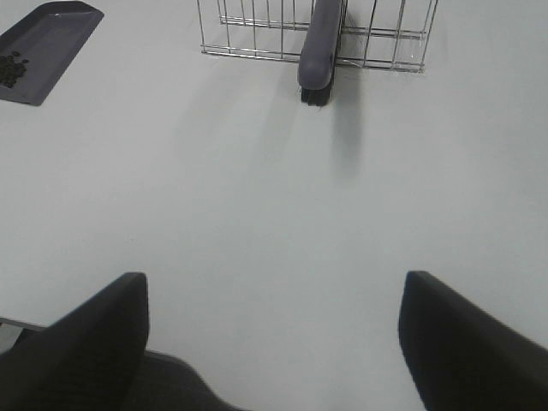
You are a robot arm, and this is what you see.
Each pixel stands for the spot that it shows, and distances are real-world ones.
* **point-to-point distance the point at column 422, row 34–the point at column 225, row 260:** 444 mm
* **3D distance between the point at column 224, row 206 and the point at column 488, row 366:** 363 mm
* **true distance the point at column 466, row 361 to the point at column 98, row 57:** 616 mm
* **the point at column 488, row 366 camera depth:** 78 mm
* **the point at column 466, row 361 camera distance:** 87 mm
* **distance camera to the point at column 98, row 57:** 592 mm
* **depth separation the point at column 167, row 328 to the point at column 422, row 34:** 260 mm
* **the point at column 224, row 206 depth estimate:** 430 mm
